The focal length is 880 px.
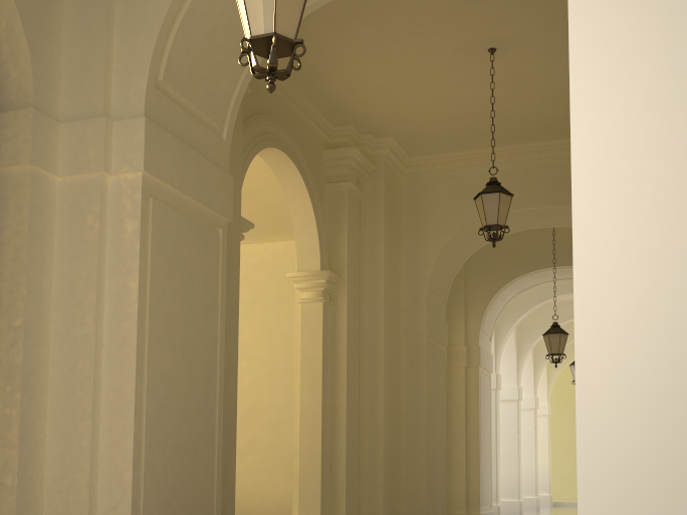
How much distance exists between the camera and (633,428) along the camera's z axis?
3.38 feet

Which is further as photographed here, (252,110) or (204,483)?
(252,110)

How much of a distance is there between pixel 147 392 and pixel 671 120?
5968mm

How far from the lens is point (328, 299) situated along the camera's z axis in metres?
13.4

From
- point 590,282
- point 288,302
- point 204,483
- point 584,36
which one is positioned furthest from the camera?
point 288,302

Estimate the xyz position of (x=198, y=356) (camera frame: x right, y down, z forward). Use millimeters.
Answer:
(-1232, 843, 7421)

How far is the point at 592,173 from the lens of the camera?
1121mm

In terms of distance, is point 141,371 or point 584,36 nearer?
point 584,36

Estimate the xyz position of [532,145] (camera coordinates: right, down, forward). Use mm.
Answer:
(3051, -1782, 14554)

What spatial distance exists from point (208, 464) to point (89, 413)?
1342 mm

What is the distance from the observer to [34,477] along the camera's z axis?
6370 millimetres

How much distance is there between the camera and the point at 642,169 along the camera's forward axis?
1.10 metres

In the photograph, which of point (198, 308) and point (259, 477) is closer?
point (198, 308)

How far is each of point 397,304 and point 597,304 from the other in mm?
13623

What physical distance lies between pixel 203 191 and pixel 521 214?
839 centimetres

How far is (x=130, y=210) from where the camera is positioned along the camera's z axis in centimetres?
685

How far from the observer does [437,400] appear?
1511cm

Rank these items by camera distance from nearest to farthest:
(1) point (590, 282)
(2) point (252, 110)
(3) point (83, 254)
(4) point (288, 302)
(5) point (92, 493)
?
(1) point (590, 282), (5) point (92, 493), (3) point (83, 254), (2) point (252, 110), (4) point (288, 302)

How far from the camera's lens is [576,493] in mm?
38213

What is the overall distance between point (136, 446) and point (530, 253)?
1376 centimetres

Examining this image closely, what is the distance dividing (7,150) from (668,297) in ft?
21.3

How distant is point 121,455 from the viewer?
21.0 ft

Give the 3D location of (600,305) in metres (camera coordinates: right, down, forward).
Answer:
(0.31, 0.06, 1.08)
